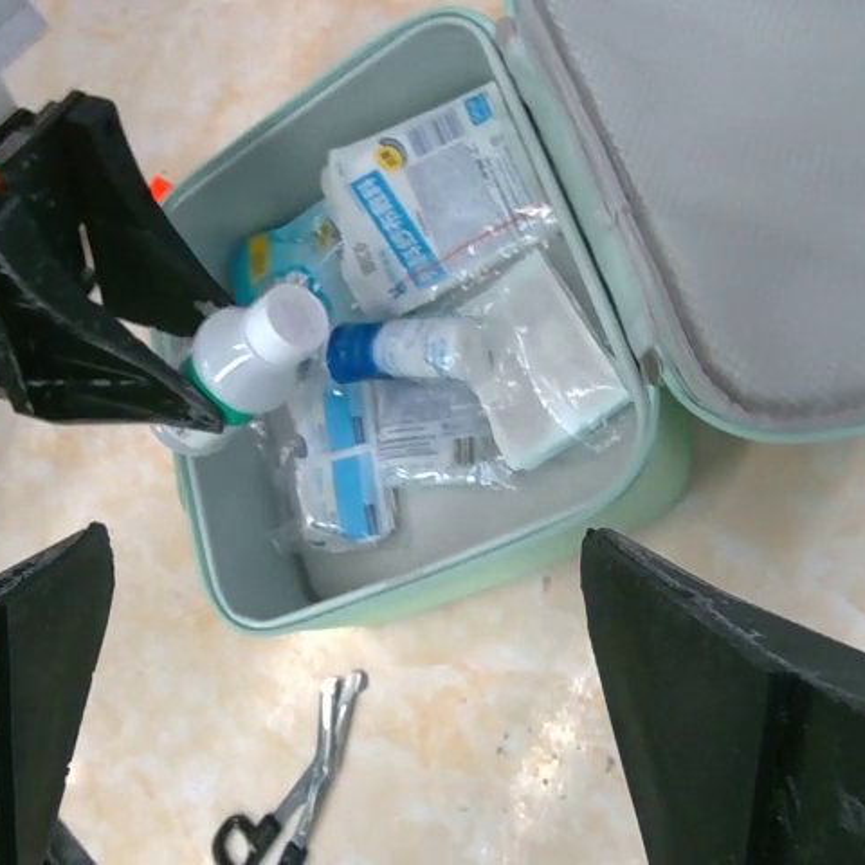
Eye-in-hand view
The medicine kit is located 23.2 centimetres from the end effector's fingertips.
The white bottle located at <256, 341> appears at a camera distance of 30.4 centimetres.
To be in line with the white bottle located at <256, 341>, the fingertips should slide 3.8 centimetres to the left.
